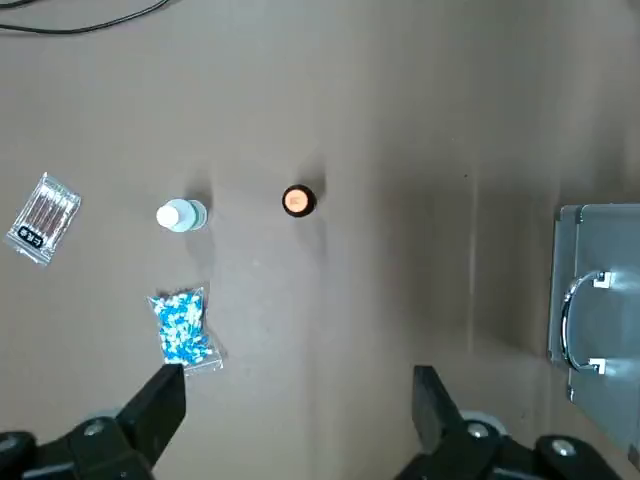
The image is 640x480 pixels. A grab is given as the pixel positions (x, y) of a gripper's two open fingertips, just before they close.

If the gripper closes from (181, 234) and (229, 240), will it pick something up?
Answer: No

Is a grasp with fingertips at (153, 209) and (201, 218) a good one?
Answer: Yes

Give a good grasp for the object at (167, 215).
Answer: [[176, 239], [179, 192]]

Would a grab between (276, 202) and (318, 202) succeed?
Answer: Yes

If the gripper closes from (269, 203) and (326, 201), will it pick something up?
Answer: Yes

